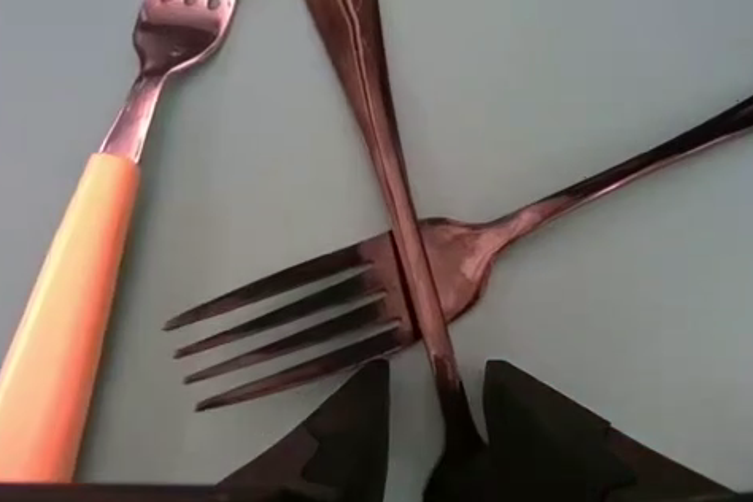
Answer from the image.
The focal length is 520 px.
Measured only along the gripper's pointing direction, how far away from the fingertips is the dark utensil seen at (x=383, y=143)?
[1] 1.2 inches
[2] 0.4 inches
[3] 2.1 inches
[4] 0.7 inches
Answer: 1
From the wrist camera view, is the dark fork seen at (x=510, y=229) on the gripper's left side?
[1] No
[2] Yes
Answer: 1
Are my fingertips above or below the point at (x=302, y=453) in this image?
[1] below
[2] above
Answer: 2
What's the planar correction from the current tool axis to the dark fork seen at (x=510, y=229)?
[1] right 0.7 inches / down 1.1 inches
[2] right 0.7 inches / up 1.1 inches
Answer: 2
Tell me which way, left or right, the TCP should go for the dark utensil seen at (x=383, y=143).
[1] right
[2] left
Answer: 2
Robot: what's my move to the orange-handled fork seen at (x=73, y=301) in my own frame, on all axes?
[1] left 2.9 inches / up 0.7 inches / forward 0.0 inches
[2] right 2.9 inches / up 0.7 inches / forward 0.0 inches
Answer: 1
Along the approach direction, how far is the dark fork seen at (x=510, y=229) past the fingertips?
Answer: 0.7 inches
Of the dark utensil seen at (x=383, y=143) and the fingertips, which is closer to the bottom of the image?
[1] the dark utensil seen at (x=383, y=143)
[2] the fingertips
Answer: 2
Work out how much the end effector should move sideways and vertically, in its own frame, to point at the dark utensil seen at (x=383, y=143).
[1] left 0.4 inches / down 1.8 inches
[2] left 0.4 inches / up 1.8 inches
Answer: 2
